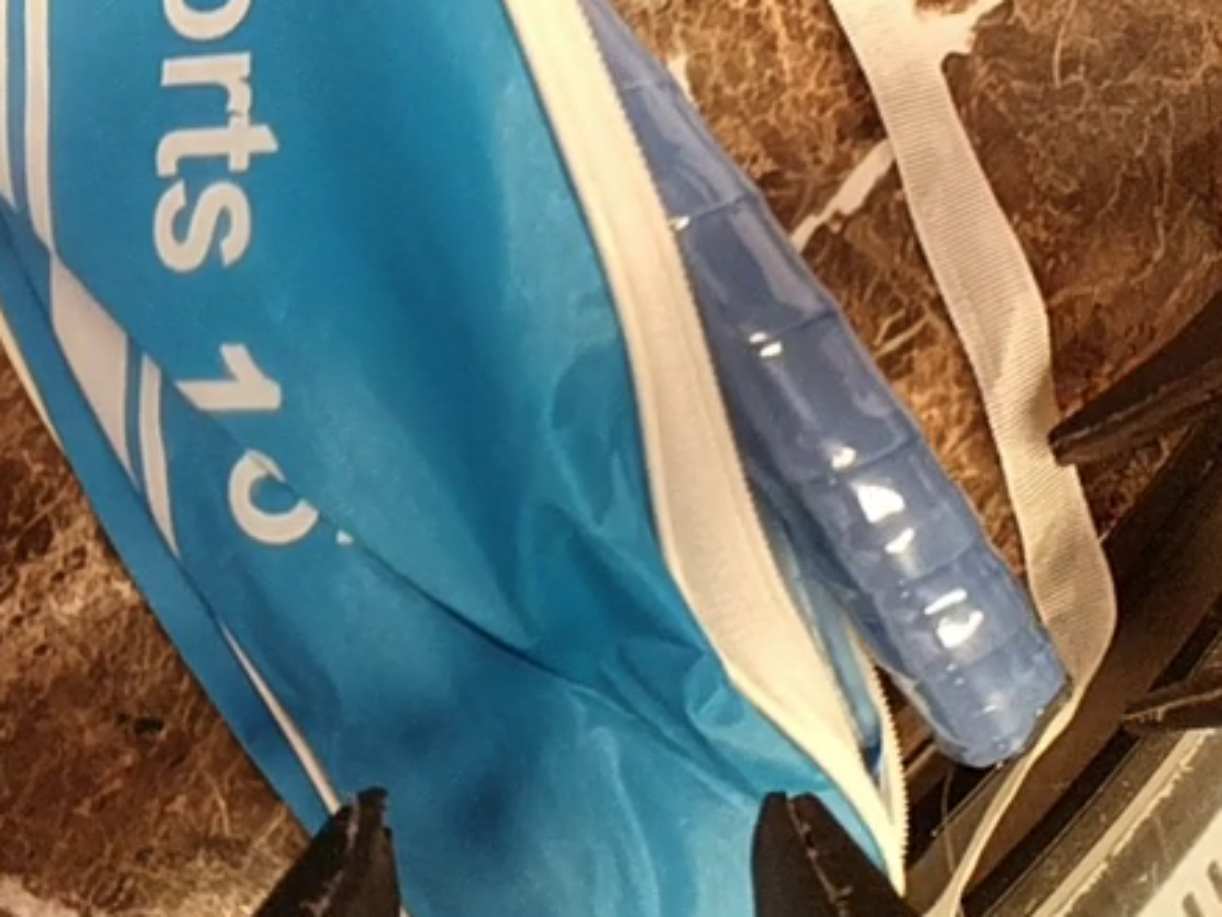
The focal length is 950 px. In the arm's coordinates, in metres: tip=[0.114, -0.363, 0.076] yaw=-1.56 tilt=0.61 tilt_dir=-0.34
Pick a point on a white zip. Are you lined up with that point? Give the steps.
White zip: at (712, 543)
Where the gripper would land if lowered straight down: (512, 746)
Offset right in the image: about 0.025 m
Offset up in the image: about 0.031 m
Image right, in the arm's axes = (cos(yaw), sin(yaw)) = (cos(-1.56), sin(-1.56)) = (0.011, -1.000)
Image up, in the arm's axes = (-sin(yaw), cos(yaw)) = (1.000, 0.011)
Move = offset right * image right + offset up * image up = 0.025 * (0.011, -1.000) + 0.031 * (1.000, 0.011) = (0.031, -0.025) m
Target = tip + move = (0.114, -0.363) + (0.031, -0.025) = (0.145, -0.388) m
Length of the move = sqrt(0.031^2 + (-0.025)^2) = 0.040 m
Lined up (within 0.02 m)? 0.040 >= 0.02, so no
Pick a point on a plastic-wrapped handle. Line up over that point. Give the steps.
Plastic-wrapped handle: at (842, 468)
Where the gripper would land if lowered straight down: (512, 746)
Offset right in the image: about 0.048 m
Offset up in the image: about 0.040 m
Image right, in the arm's axes = (cos(yaw), sin(yaw)) = (cos(-1.56), sin(-1.56)) = (0.011, -1.000)
Image up, in the arm's axes = (-sin(yaw), cos(yaw)) = (1.000, 0.011)
Move = offset right * image right + offset up * image up = 0.048 * (0.011, -1.000) + 0.040 * (1.000, 0.011) = (0.041, -0.048) m
Target = tip + move = (0.114, -0.363) + (0.041, -0.048) = (0.155, -0.411) m
Length of the move = sqrt(0.041^2 + (-0.048)^2) = 0.063 m
Lined up already (within 0.02 m)? 0.063 >= 0.02, so no
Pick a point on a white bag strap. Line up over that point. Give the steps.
White bag strap: at (978, 265)
Where the gripper would land if lowered straight down: (512, 746)
Offset right in the image: about 0.104 m
Offset up in the image: about 0.081 m
Image right, in the arm's axes = (cos(yaw), sin(yaw)) = (cos(-1.56), sin(-1.56)) = (0.011, -1.000)
Image up, in the arm's axes = (-sin(yaw), cos(yaw)) = (1.000, 0.011)
Move = offset right * image right + offset up * image up = 0.104 * (0.011, -1.000) + 0.081 * (1.000, 0.011) = (0.082, -0.103) m
Target = tip + move = (0.114, -0.363) + (0.082, -0.103) = (0.196, -0.466) m
Length of the move = sqrt(0.082^2 + (-0.103)^2) = 0.132 m
Lined up already (within 0.02 m)? 0.132 >= 0.02, so no
